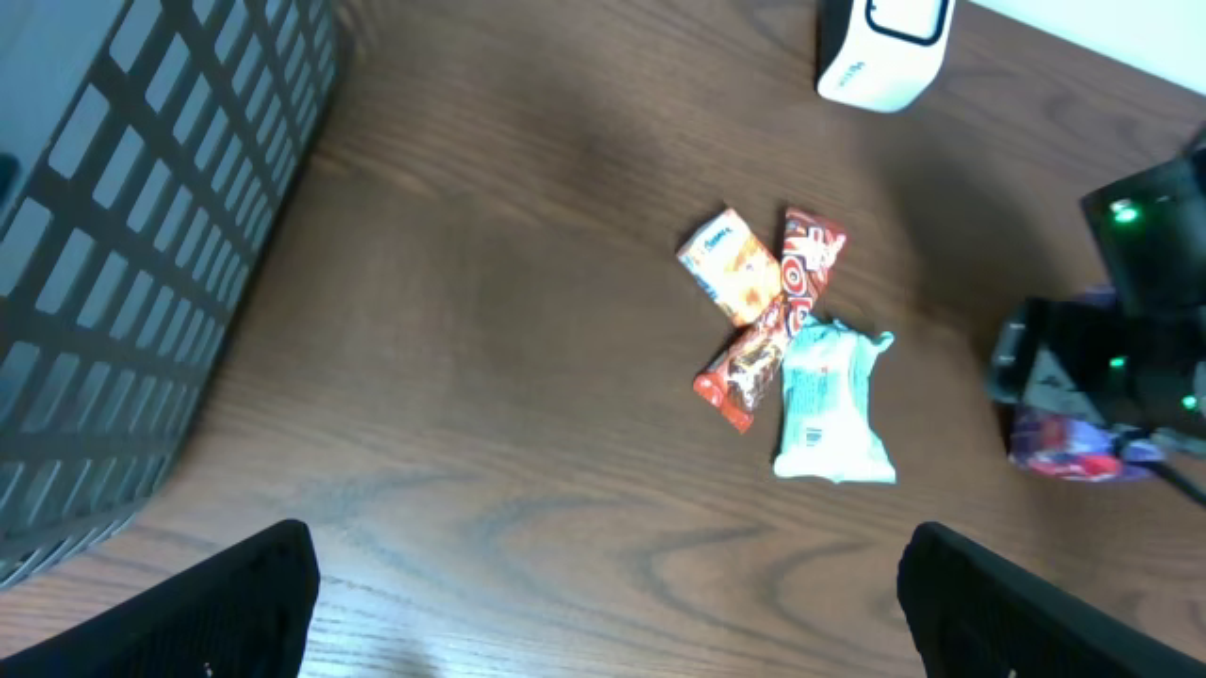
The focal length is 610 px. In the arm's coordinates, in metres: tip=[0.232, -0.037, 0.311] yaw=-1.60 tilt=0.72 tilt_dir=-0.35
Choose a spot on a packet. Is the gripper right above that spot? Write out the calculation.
Packet: at (831, 449)
Where the gripper would land: (473, 496)
Error right in the image: about 0.244 m
Error up in the image: about 0.033 m
Image right, in the arm's axes = (cos(yaw), sin(yaw)) = (cos(-1.60), sin(-1.60)) = (-0.029, -1.000)
Image up, in the arm's axes = (-sin(yaw), cos(yaw)) = (1.000, -0.029)
Move = error right * image right + error up * image up = 0.244 * (-0.029, -1.000) + 0.033 * (1.000, -0.029) = (0.026, -0.245) m
Goal = tip + move = (0.232, -0.037) + (0.026, -0.245) = (0.258, -0.282) m
Length of the move = sqrt(0.026^2 + (-0.245)^2) = 0.246 m
Lined up (within 0.02 m)? 0.246 >= 0.02, so no
